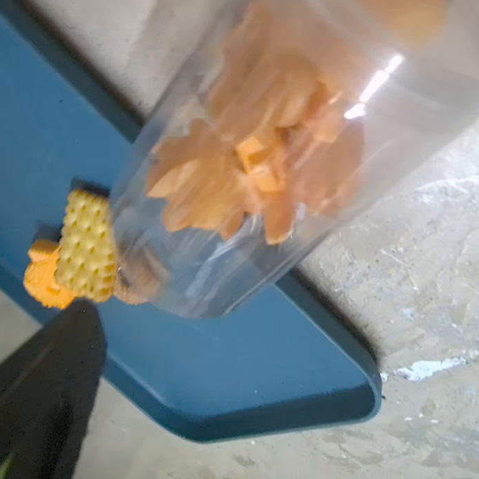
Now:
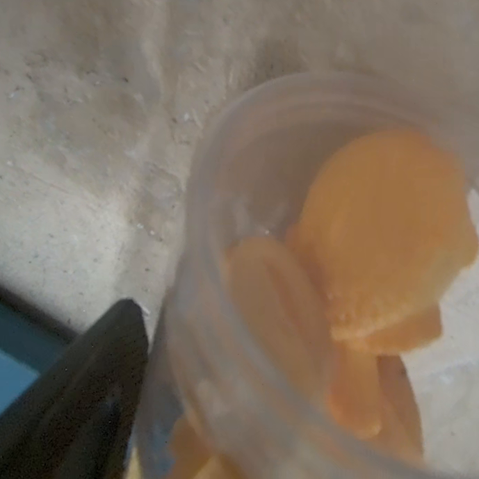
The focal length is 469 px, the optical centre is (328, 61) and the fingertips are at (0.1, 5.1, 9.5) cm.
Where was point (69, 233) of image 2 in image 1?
[157, 22]
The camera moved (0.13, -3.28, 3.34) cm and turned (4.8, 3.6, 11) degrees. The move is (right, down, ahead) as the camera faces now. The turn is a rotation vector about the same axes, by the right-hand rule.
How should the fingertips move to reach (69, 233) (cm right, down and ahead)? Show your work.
In image 1: (157, 22)
Lens distortion: small, but non-square pixels can throw off triangulation
Depth by eye ≈ 13.8 cm
Right of the camera ≈ -7.7 cm
Down from the camera ≈ 4.7 cm
Offset = (right, down, depth) - fingertips = (-7.7, 4.7, 13.8) - (0.1, 5.1, 9.5) = (-7.8, -0.4, 4.3) cm
Is that point where the fingertips would close? no
